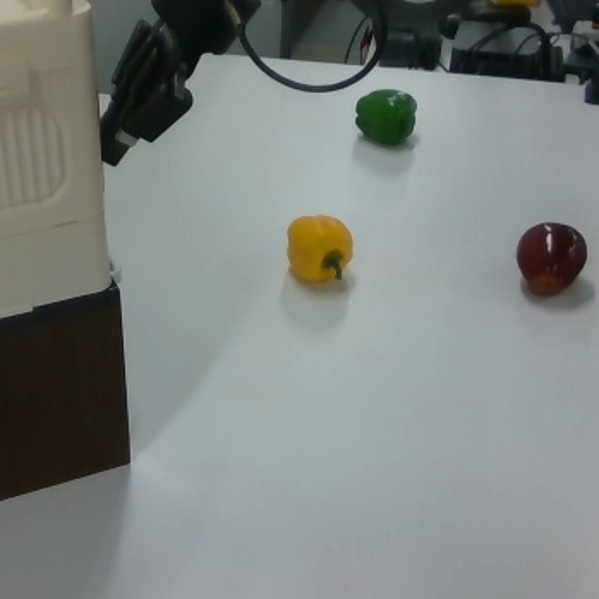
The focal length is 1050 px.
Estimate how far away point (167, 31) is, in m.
0.850
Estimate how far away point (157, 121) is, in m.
0.835
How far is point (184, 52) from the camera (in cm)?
81.8
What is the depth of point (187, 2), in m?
0.802
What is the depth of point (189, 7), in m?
0.802
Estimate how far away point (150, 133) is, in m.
0.850
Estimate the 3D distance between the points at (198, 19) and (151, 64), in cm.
5.6
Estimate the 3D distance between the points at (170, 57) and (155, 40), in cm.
4.1
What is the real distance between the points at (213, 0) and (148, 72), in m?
0.081
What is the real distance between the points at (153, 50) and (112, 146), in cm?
8.6
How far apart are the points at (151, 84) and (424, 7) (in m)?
0.234
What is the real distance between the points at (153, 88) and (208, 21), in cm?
7.3
